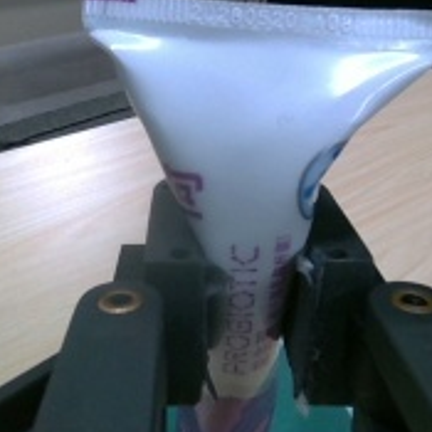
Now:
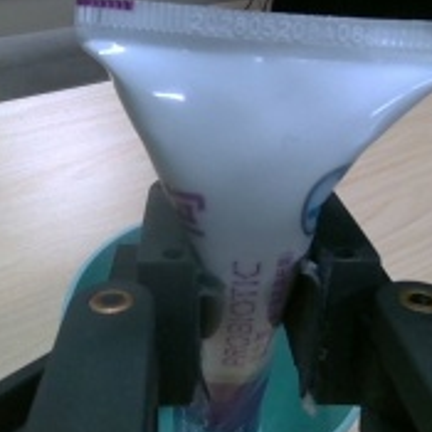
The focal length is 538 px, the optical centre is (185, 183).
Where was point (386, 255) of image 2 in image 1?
hidden
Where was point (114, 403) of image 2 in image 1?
on the gripper
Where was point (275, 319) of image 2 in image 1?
on the gripper
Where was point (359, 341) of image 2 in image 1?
on the gripper
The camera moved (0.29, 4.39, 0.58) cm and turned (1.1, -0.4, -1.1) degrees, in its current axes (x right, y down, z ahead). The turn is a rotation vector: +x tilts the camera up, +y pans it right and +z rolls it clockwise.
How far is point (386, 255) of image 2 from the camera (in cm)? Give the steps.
Match in image 1: hidden, so can't triangulate
Depth by eye ≈ 32.4 cm
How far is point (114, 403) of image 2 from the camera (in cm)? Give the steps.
Match in image 1: it moves with the camera, so can't triangulate
Depth by eye ≈ 5.6 cm
